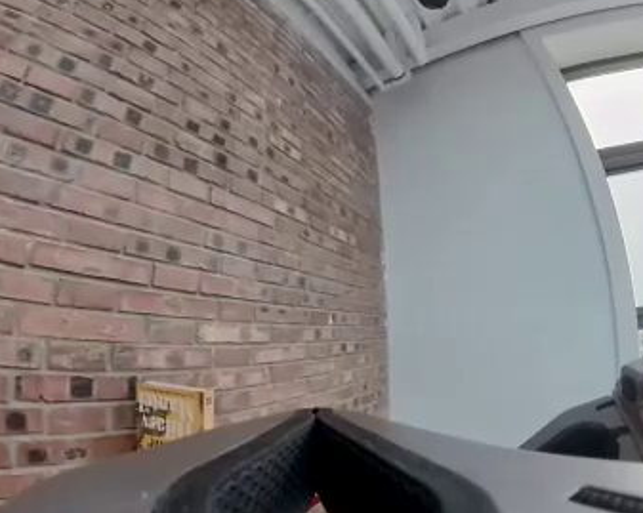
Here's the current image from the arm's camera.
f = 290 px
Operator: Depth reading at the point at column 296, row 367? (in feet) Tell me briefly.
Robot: The depth is 2.8 feet.
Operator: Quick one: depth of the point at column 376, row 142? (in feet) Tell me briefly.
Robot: Roughly 5.6 feet.
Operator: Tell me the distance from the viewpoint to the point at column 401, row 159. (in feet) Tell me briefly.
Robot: 5.2 feet, roughly.
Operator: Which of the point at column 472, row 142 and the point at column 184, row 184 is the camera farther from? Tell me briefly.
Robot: My answer is the point at column 472, row 142.
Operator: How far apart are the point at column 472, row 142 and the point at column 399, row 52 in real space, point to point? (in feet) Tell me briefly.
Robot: Around 2.1 feet.
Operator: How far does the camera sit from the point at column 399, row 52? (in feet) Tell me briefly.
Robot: It's roughly 4.7 feet from the lens.
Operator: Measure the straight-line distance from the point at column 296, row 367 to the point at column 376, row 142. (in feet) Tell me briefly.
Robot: About 4.7 feet, straight-line.
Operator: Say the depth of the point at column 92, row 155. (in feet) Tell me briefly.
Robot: Looks like 1.5 feet.
